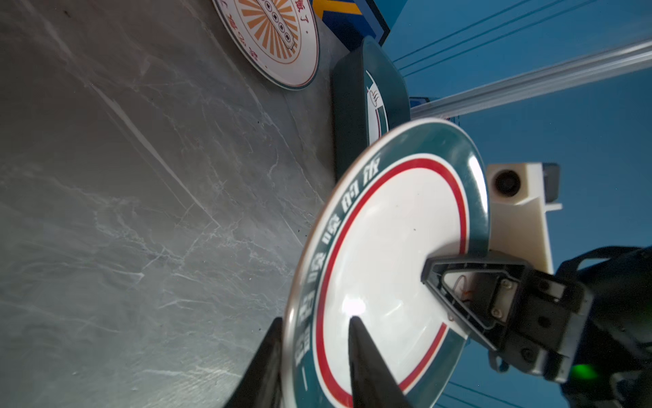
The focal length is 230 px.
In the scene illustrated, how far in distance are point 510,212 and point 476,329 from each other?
0.092 m

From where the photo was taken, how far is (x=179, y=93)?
20.3 cm

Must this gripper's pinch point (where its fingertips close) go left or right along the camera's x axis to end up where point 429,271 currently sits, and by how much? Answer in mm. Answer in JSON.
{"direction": "right", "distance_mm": 77}

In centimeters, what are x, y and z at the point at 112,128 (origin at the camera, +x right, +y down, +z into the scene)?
(-14.9, -4.8, 16.6)

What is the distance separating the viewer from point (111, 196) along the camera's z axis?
0.534ft

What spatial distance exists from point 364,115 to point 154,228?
11.43 inches

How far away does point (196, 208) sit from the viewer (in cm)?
20.8

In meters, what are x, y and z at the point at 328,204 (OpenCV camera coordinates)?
(0.003, 0.001, 0.075)

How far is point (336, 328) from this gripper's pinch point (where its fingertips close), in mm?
19

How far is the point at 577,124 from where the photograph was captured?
539 millimetres

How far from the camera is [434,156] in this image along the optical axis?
13.3 cm

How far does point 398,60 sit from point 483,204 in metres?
0.464

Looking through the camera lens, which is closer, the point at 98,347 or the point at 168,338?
the point at 98,347

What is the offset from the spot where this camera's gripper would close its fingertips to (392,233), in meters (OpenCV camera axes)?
(0.044, -0.033, 0.038)

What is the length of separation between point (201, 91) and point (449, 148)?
0.218 meters

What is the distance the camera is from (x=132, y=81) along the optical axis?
17.7cm

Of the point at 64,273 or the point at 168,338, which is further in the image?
the point at 168,338

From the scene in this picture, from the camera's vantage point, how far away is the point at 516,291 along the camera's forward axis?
0.535 ft

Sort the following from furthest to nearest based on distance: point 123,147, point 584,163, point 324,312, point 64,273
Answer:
1. point 584,163
2. point 123,147
3. point 64,273
4. point 324,312

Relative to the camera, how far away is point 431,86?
24.64 inches

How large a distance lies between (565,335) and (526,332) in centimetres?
2.0

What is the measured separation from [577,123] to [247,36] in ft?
2.453

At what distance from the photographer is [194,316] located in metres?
0.202

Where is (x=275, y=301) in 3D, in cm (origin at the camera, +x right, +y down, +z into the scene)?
(-5.1, 11.3, 27.5)

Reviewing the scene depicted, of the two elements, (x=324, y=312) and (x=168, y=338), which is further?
(x=168, y=338)

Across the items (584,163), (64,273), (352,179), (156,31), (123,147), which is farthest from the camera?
(584,163)

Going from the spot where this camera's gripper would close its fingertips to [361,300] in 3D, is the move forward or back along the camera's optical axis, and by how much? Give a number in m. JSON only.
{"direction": "forward", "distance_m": 0.028}
